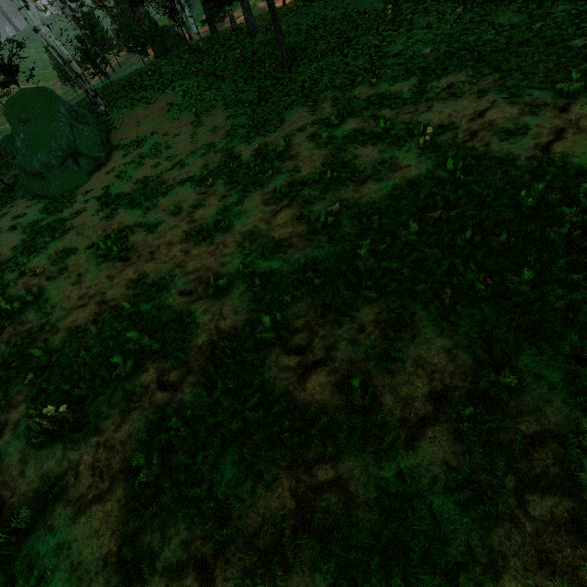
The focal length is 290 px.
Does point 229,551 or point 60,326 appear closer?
point 229,551

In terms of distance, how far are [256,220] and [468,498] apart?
8.74 meters

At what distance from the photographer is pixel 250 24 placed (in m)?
20.8

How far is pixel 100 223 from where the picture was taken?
13.8m

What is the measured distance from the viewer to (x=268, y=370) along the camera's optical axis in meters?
6.08

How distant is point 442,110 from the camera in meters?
10.8

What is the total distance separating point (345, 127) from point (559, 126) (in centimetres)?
700

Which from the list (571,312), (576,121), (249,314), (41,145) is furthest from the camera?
(41,145)

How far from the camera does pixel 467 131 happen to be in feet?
31.0

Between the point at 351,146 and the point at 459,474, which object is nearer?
the point at 459,474

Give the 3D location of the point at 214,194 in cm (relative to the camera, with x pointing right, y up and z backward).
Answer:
(-333, 413, -1230)

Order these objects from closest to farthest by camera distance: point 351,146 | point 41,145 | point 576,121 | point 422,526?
point 422,526
point 576,121
point 351,146
point 41,145

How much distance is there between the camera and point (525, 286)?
5.44m

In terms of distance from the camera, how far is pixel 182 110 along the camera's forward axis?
1955 centimetres

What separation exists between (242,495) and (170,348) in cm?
400

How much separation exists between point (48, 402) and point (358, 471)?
7.74m

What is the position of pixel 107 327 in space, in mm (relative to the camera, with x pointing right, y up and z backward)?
(-5591, -1035, -8836)

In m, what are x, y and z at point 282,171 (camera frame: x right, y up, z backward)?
(-0.45, 4.75, -11.47)

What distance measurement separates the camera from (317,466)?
183 inches

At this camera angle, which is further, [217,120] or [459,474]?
[217,120]

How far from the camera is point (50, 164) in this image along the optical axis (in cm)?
1856

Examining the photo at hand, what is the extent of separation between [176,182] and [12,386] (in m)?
10.5

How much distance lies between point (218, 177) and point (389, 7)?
1406 cm
